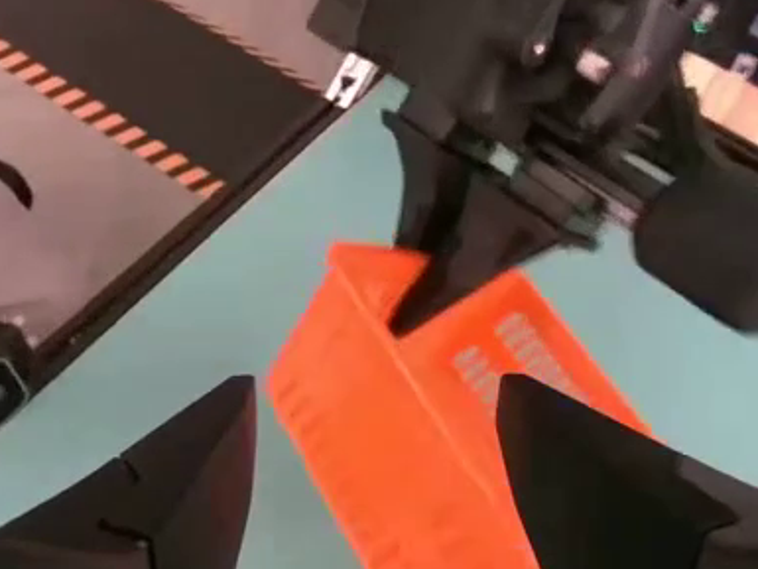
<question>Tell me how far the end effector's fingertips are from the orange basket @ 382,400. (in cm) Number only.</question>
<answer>6.9</answer>
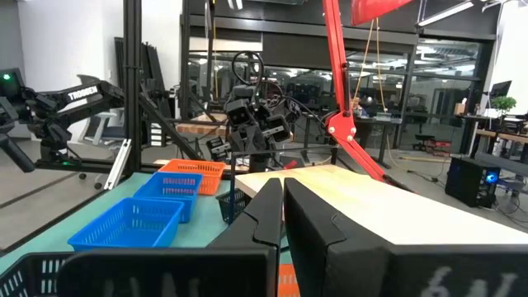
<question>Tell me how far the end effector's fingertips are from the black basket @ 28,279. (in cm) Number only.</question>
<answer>36.1</answer>
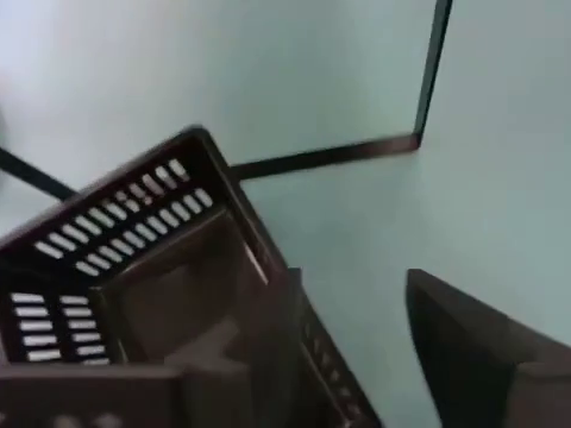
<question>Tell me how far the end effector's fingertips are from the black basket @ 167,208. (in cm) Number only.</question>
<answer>11.1</answer>
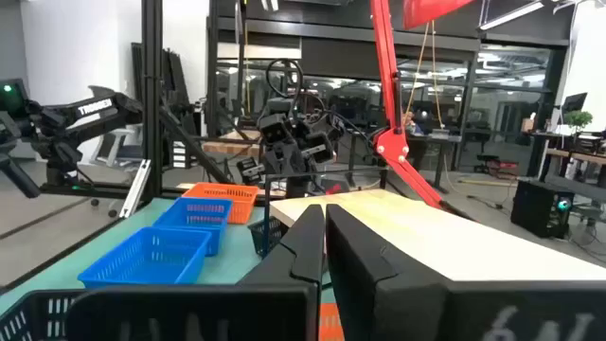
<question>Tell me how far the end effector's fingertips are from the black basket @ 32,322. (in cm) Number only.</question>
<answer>36.1</answer>
